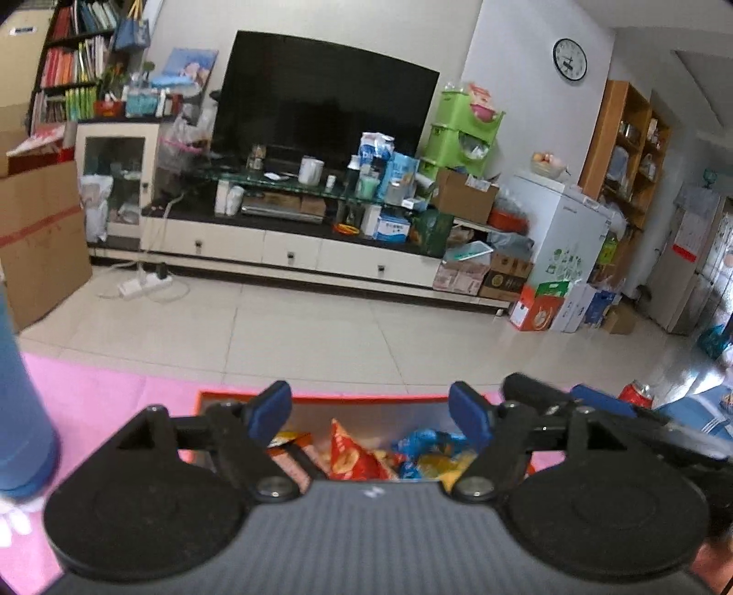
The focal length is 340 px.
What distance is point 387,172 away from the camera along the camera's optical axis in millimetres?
1495

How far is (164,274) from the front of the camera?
1.239 m

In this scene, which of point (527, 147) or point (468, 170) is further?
point (527, 147)

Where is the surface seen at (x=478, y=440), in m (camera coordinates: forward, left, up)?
(0.114, -0.037, -0.050)

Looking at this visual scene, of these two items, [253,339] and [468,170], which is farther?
[468,170]

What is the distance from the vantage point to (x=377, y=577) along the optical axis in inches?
1.56

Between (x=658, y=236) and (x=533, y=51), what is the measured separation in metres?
2.726

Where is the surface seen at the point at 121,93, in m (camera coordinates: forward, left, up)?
(1.032, 1.216, 1.002)

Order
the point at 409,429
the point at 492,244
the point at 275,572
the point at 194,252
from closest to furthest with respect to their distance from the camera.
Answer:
the point at 275,572 < the point at 409,429 < the point at 194,252 < the point at 492,244

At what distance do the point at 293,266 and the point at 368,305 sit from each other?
38.6 centimetres

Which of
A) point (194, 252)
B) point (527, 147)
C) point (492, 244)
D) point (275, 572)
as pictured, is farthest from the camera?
point (527, 147)

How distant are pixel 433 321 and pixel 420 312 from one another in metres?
0.082

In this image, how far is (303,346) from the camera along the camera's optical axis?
3.923 feet

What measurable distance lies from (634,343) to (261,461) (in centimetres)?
307.5

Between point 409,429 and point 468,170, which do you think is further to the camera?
point 468,170

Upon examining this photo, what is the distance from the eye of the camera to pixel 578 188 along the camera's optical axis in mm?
1952

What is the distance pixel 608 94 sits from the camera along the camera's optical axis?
184.2 cm

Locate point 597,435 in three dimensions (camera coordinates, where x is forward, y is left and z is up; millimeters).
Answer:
(76, -62, -37)

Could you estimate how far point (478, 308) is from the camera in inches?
75.20

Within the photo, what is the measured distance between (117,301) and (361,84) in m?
1.449

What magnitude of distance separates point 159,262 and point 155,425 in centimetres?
148.0

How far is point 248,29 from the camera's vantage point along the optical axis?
1.358 metres

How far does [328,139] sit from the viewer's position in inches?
59.36
